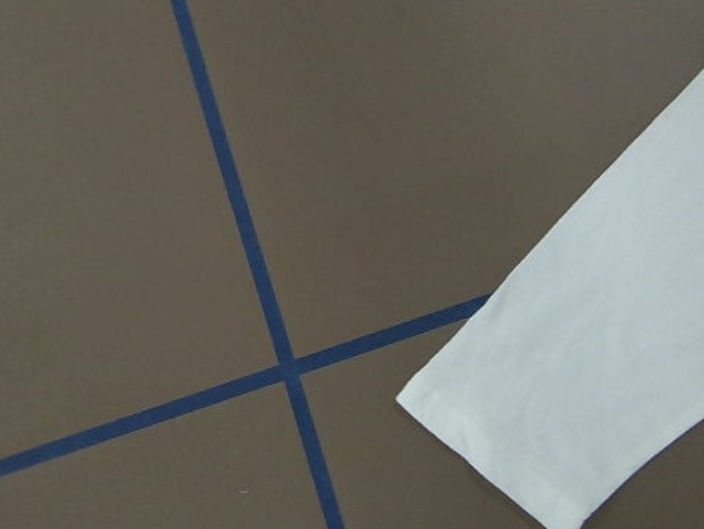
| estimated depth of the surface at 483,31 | 463mm |
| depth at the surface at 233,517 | 426mm |
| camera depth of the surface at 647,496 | 412mm |
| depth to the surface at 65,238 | 459mm |
